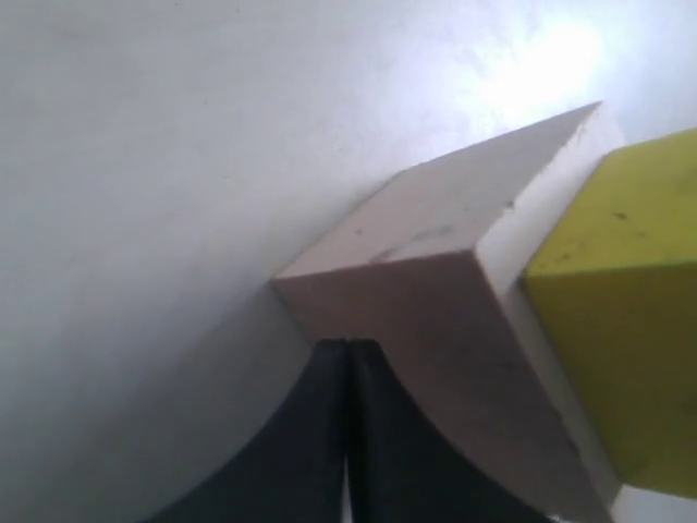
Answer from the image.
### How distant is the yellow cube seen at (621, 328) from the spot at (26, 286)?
13.3cm

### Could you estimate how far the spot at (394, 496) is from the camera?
6.3cm

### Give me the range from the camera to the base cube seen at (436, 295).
12.2cm

